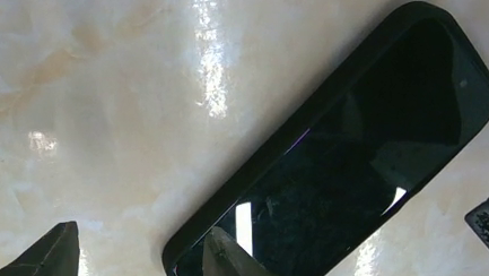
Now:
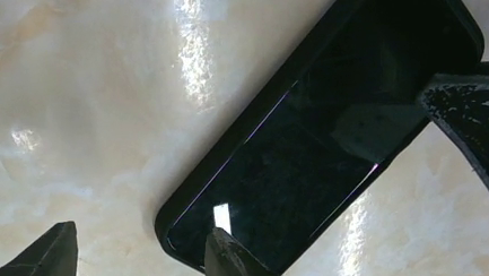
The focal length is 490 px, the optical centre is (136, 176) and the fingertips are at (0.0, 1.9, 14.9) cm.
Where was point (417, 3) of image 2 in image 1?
[431, 55]
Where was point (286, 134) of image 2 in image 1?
[297, 177]
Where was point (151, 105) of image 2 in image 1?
[163, 145]
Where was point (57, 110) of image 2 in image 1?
[71, 148]
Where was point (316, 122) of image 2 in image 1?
[327, 167]
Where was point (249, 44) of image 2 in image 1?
[261, 89]
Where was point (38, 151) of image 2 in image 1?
[52, 185]
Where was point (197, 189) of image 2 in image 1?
[205, 225]
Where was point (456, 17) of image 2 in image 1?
[472, 68]
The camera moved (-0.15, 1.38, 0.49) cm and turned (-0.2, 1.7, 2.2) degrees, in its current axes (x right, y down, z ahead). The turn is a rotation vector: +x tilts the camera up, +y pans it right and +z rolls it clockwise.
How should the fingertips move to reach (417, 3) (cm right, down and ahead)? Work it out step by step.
Match in image 1: (431, 55)
Lens distortion: small
Corrected for the turn = (431, 55) rotated by (0.2, -1.7, -2.2) degrees = (407, 44)
Parallax in y = 44 − 3 = 41 px
Pixels from centre = 44 − 176 = -132 px
Depth = (focal length × move down − pixels from centre × move ahead) / parallax = (490 × 1.38 − (-132) × 0.49) / 41 = (676.2 − (-64.68)) / 41 = 740.88 / 41 = 18.1 cm
Right of the camera ≈ 10.5 cm
Down from the camera ≈ -6.5 cm
From the fingertips = (right, down, depth) − fingertips = (10.5, -6.5, 18.1) − (0.0, 1.9, 14.9) = (10.5, -8.4, 3.2) cm
Between the fingers? no
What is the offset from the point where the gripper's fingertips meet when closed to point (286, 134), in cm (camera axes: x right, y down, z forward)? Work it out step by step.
Match in image 1: (297, 177)
Lens distortion: small
Corrected for the turn = (297, 177) rotated by (0.2, -1.7, -2.2) degrees = (281, 169)
Parallax in y = 169 − 134 = 35 px
Pixels from centre = 169 − 176 = -7 px
Depth = (focal length × move down − pixels from centre × move ahead) / parallax = (490 × 1.38 − (-7) × 0.49) / 35 = (676.2 − (-3.43)) / 35 = 679.63 / 35 = 19.4 cm
Right of the camera = (x − centre x) × depth / focal length = (286 − 136) × 19.4 / 490 = 5.9 cm
Down from the camera = (y − centre y) × depth / focal length = (134 − 176) × 19.4 / 490 = -1.7 cm
From the fingertips = (right, down, depth) − fingertips = (5.9, -1.7, 19.4) − (0.0, 1.9, 14.9) = (5.9, -3.6, 4.5) cm
Between the fingers? no
